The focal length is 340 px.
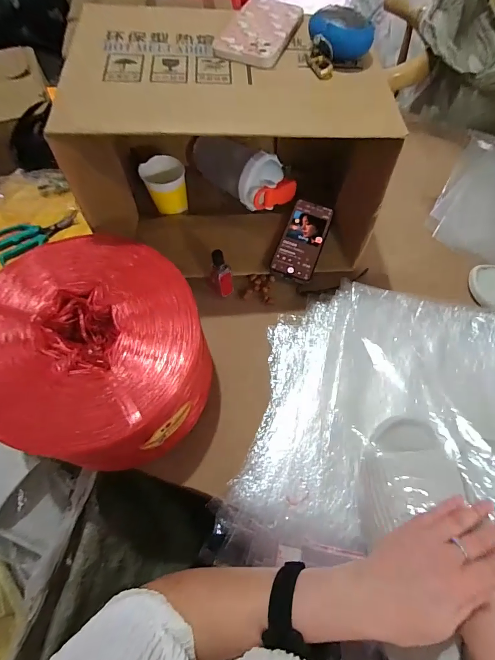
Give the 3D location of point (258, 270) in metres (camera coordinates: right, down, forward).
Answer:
(0.027, -0.097, 0.613)

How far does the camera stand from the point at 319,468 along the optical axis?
421 mm

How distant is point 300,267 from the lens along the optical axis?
60.2cm

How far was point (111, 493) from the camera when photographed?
0.484 m

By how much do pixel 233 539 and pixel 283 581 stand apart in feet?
0.447

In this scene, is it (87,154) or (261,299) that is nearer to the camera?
(87,154)

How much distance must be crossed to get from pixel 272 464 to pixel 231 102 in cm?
44.9

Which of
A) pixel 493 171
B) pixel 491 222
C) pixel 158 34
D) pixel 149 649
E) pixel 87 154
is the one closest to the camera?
pixel 149 649

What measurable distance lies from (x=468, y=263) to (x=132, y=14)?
2.149ft

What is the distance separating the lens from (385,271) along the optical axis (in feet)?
1.974

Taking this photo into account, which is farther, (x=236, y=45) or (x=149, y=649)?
(x=236, y=45)

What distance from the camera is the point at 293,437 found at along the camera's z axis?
450 mm

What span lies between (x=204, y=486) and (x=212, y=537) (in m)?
0.104

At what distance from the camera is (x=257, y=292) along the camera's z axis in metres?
0.600

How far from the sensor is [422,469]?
1.125ft

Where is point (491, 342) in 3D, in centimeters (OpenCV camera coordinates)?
(38.2, 2.2, 48.3)

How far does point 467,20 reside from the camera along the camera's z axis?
1094mm

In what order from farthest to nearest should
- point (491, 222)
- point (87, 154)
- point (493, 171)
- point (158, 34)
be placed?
point (493, 171)
point (491, 222)
point (158, 34)
point (87, 154)

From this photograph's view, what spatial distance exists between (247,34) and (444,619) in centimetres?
68.8

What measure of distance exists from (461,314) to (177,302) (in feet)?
1.421

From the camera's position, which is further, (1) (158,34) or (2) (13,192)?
(2) (13,192)

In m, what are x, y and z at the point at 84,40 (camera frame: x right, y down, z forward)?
(-0.197, -0.363, 0.516)

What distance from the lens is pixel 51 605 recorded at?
0.424 m
